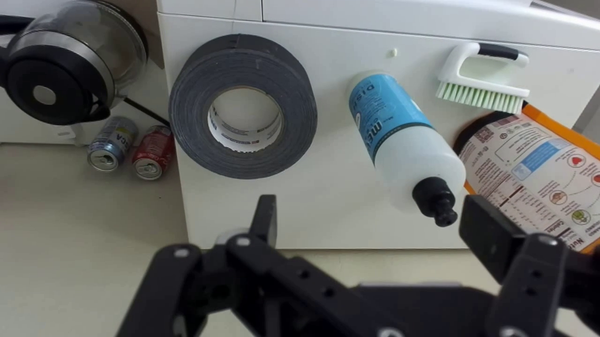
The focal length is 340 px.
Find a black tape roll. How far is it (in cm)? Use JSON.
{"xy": [240, 61], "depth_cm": 32.0}
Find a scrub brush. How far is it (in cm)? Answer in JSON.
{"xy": [471, 91], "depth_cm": 37.9}
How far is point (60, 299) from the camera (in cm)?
48.7
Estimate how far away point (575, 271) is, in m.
0.111
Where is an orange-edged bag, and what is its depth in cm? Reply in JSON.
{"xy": [532, 162], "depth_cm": 37.3}
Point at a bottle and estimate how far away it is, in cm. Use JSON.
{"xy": [419, 167], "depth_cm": 25.3}
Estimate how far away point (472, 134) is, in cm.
42.9
